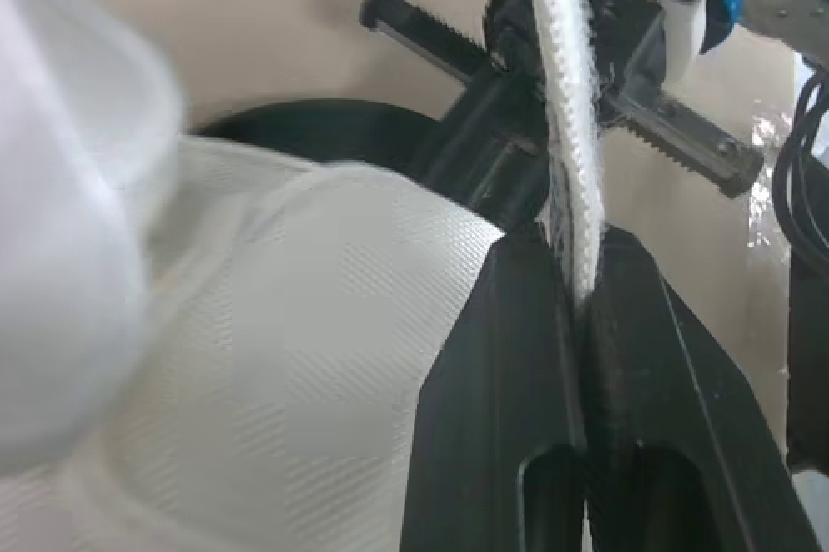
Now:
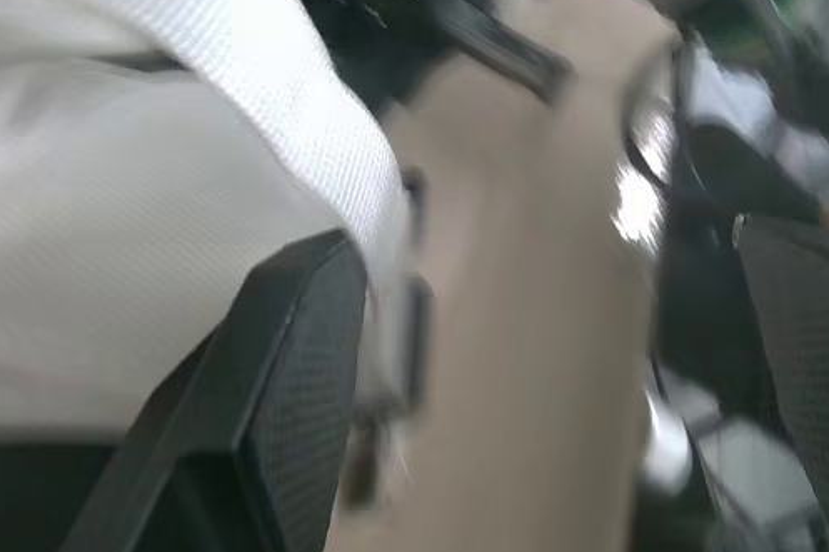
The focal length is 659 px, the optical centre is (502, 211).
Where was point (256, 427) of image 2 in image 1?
on the gripper
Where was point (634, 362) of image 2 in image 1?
hidden
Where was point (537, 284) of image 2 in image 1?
hidden
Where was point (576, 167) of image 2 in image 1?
[707, 230]
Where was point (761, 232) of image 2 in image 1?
on the gripper
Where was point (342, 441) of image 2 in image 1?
on the gripper
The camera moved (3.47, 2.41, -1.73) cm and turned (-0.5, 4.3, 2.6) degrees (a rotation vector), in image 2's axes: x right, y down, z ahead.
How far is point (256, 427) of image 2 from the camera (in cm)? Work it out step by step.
In image 1: it moves with the camera, so can't triangulate
Estimated depth ~ 6.0 cm
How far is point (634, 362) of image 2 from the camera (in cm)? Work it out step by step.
In image 1: hidden, so can't triangulate
Estimated depth ~ 27.1 cm
